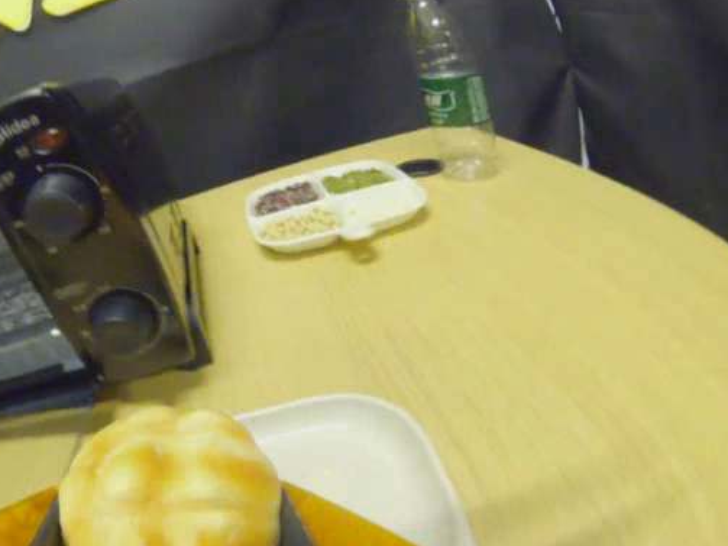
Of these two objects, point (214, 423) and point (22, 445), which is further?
point (22, 445)

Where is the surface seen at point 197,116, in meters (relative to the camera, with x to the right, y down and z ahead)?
(-0.224, -0.267, 0.619)

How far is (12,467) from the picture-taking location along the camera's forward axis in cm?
19.4

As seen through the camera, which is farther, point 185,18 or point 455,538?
point 185,18

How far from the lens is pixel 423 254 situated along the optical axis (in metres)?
0.361

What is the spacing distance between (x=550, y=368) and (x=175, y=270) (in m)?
0.229

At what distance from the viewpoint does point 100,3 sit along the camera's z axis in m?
0.494

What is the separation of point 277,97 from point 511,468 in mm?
638

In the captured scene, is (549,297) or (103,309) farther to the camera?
(549,297)

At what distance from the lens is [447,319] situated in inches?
11.37

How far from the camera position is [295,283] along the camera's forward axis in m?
0.353

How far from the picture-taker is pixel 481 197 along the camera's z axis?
0.435 metres

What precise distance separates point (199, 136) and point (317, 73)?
22.1 centimetres

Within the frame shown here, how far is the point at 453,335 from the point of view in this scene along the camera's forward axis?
0.274 meters

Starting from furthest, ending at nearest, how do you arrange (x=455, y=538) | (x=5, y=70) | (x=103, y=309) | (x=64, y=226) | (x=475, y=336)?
(x=5, y=70) → (x=475, y=336) → (x=103, y=309) → (x=64, y=226) → (x=455, y=538)

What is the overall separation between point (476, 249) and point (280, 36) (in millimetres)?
498

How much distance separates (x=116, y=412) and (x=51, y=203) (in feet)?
0.505

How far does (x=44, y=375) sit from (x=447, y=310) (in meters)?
0.267

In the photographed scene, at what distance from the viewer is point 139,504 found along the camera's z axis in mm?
95

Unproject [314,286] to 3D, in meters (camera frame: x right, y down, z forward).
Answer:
(-0.037, 0.011, 0.345)

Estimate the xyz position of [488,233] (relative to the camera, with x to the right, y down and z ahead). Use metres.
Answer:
(0.106, -0.037, 0.373)

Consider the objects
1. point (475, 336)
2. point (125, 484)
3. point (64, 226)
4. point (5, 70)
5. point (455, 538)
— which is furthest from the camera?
point (5, 70)

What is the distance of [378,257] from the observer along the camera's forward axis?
0.368 meters
